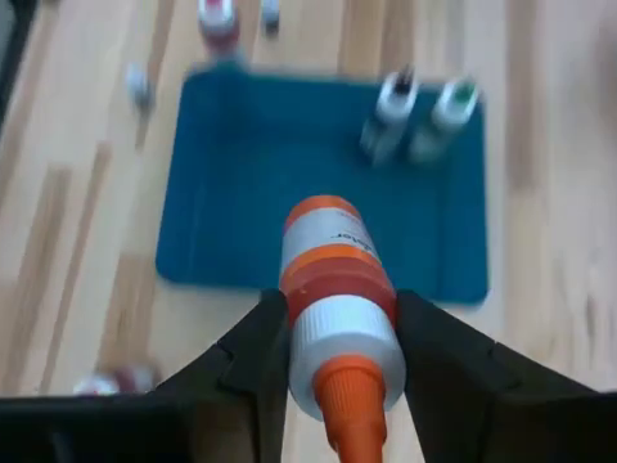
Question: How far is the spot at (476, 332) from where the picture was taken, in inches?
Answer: about 3.1 inches

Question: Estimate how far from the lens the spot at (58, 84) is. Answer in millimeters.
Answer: about 415 millimeters

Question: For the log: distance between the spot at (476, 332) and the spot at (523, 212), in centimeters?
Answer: about 36.9 centimeters

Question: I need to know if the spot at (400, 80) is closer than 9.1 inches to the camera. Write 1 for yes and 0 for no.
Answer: 0

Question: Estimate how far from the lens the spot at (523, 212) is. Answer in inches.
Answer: about 15.8 inches

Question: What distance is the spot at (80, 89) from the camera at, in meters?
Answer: about 0.414 meters

